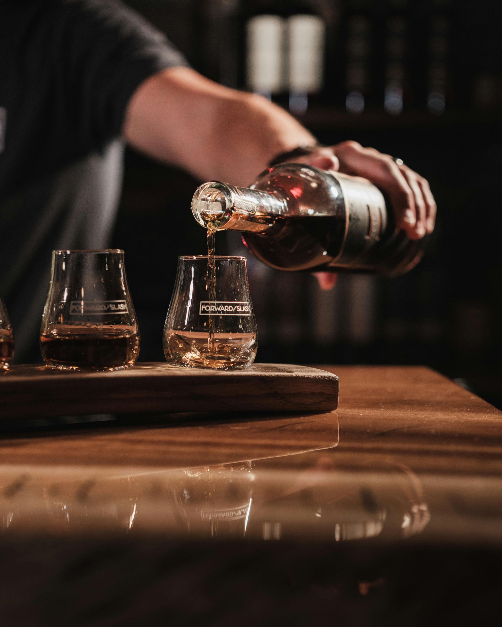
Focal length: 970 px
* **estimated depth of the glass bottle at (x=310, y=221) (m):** 0.759
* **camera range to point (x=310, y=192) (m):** 0.757
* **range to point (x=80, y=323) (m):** 0.698
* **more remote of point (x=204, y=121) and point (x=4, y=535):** point (x=204, y=121)
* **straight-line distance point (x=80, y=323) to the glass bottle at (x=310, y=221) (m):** 0.196
